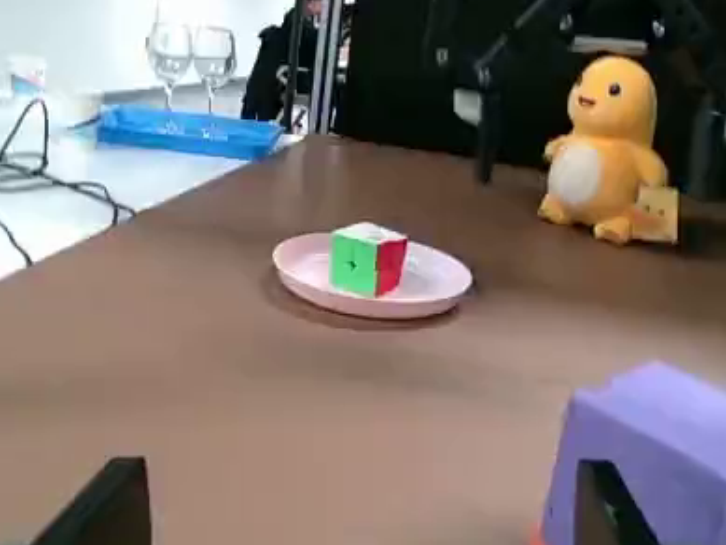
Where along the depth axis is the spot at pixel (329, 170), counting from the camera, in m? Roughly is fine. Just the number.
1.15
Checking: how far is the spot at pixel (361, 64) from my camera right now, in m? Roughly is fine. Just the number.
1.42
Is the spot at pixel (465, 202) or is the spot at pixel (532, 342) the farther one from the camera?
spot at pixel (465, 202)
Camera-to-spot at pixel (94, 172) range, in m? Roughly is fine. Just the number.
0.98
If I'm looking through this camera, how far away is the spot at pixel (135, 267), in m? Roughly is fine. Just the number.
0.65
